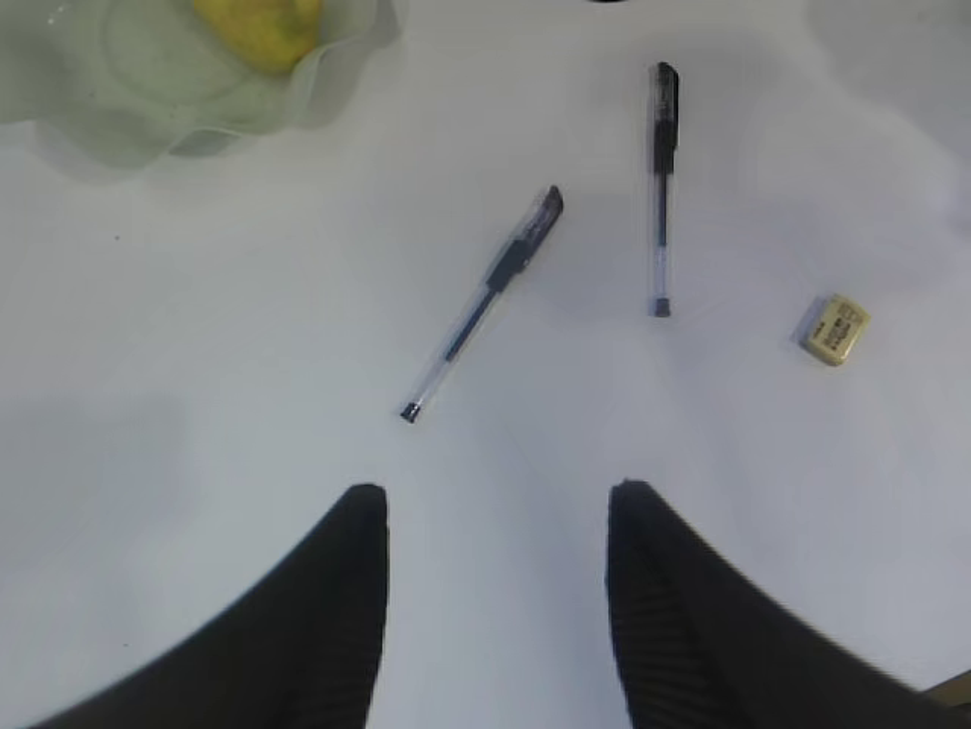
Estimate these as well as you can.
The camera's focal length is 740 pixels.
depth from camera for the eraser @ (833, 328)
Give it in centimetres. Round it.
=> Around 40 cm.
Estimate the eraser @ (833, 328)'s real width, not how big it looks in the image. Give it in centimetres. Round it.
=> Best guess: 2 cm.
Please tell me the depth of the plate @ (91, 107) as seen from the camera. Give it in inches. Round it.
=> Approximately 16 in.
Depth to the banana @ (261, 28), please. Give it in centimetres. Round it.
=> The banana @ (261, 28) sits about 38 cm away.
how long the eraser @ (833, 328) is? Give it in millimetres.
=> Maybe 37 mm.
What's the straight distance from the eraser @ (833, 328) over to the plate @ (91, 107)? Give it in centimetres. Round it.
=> Around 41 cm, point to point.
